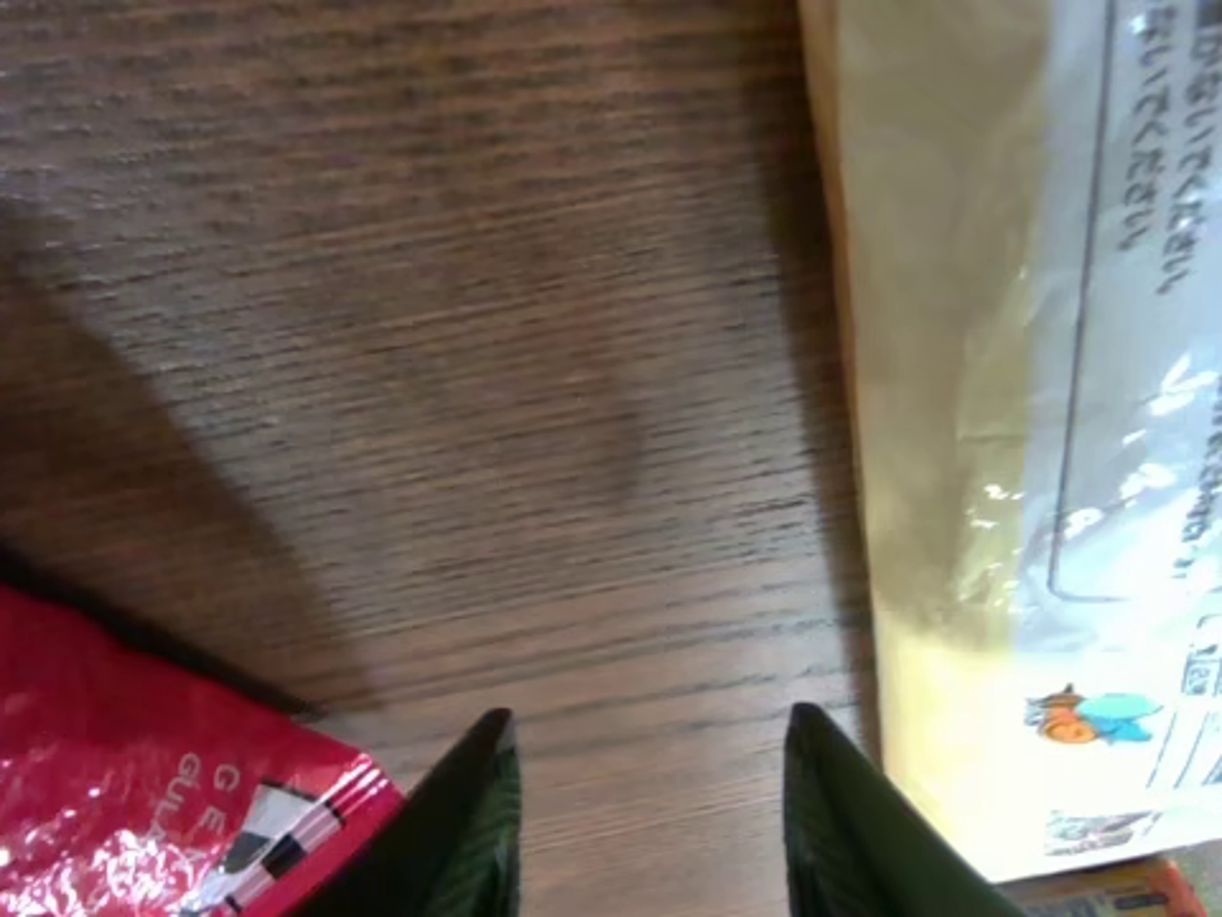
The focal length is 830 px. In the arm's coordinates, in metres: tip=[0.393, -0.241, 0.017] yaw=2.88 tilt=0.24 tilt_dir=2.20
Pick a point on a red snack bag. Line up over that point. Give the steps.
Red snack bag: at (77, 785)
Going straight down, the gripper lands at: (619, 602)
Offset right in the picture ≈ -0.060 m
Offset up in the picture ≈ 0.006 m, ignoring height (the point only appears below the landing spot because of the viewpoint)
Picture right, in the arm's axes = (cos(yaw), sin(yaw)) = (cos(2.88), sin(2.88)) = (-0.966, 0.259)
Picture up, in the arm's axes = (-sin(yaw), cos(yaw)) = (-0.259, -0.966)
Move = offset right · picture right + offset up · picture up = -0.060 · (-0.966, 0.259) + 0.006 · (-0.259, -0.966) = (0.056, -0.021) m
Goal = tip + move = (0.393, -0.241) + (0.056, -0.021) = (0.449, -0.262) m
Length of the move = √(0.056² + (-0.021)²) = 0.060 m
Already lined up (within 0.02 m)? 0.060 ≥ 0.02, so no
